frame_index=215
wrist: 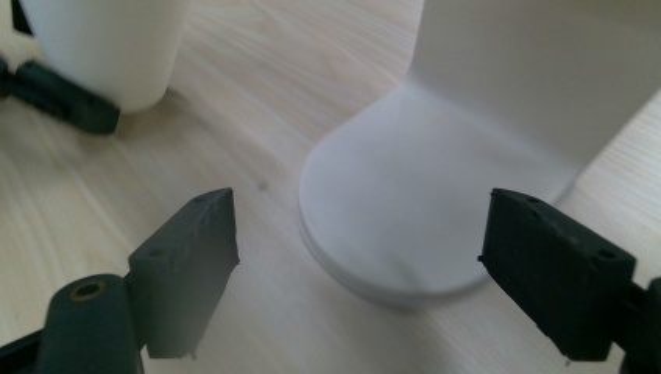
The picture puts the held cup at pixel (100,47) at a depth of 164mm.
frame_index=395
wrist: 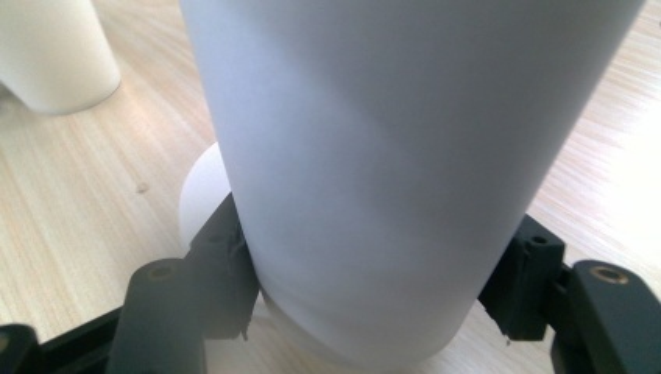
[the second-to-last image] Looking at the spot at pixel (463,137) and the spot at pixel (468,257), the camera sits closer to the spot at pixel (468,257).
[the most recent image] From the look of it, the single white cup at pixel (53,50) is 170mm from the camera.
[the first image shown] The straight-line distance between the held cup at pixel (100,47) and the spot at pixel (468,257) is 197mm.
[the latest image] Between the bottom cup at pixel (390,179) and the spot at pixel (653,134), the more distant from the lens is the spot at pixel (653,134).
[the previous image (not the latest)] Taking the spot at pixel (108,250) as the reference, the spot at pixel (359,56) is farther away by 97mm.
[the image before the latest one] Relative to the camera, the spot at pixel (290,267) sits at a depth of 145mm.
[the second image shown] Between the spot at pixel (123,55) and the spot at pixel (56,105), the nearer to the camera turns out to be the spot at pixel (56,105).
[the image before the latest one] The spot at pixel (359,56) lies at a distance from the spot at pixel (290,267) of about 168mm.
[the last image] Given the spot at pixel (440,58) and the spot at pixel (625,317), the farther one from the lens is the spot at pixel (625,317).
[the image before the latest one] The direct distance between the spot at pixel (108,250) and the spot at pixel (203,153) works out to 66mm.
